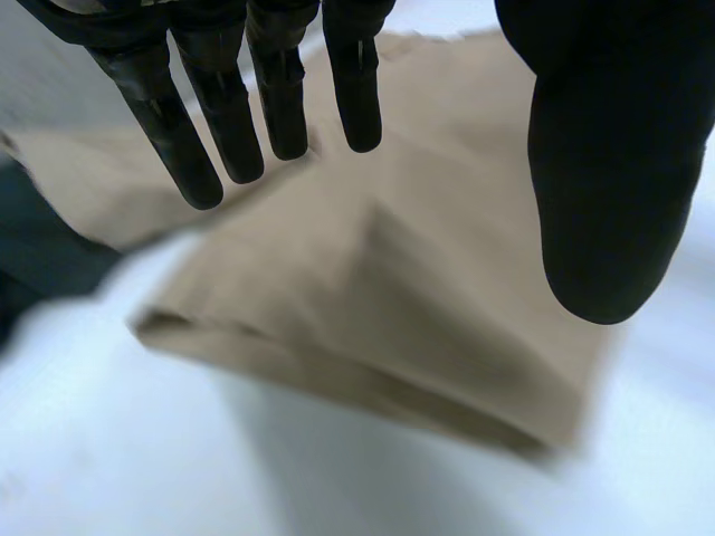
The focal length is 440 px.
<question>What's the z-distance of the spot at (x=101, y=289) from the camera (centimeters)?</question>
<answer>33.3 cm.</answer>
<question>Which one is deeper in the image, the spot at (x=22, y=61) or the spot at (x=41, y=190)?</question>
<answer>The spot at (x=22, y=61).</answer>
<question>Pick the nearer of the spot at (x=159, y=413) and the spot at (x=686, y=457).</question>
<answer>The spot at (x=686, y=457).</answer>
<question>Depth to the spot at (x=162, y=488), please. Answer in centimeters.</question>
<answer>21.5 cm.</answer>
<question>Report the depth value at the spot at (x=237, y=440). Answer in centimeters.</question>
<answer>22.7 cm.</answer>
